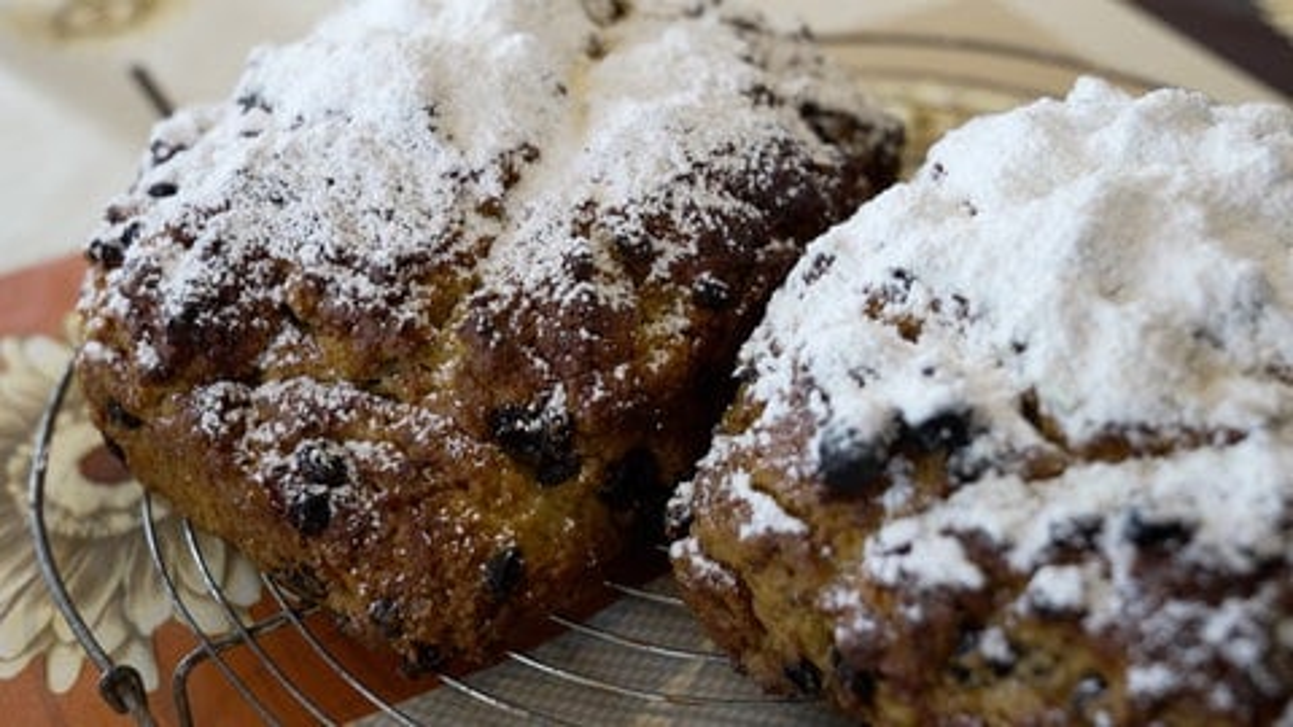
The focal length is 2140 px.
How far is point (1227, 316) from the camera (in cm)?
26.3
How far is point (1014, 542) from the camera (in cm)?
25.4
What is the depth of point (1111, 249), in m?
0.268
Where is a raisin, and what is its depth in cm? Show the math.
Position in the image: (537, 440)
Endpoints: (494, 410), (575, 472)
Size in pixels = √((575 − 494)² + (472 − 410)²) = 102 px
Physical size ≈ 1.4 cm
Depth = focal length × physical size ÷ size in pixels = 2140 × 1.4 ÷ 102 = 29.4 cm
